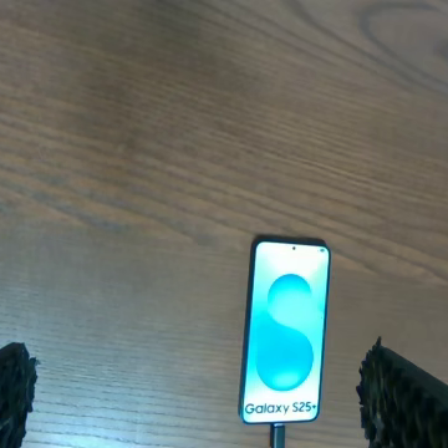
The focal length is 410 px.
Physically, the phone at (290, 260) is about 159 millimetres in length.
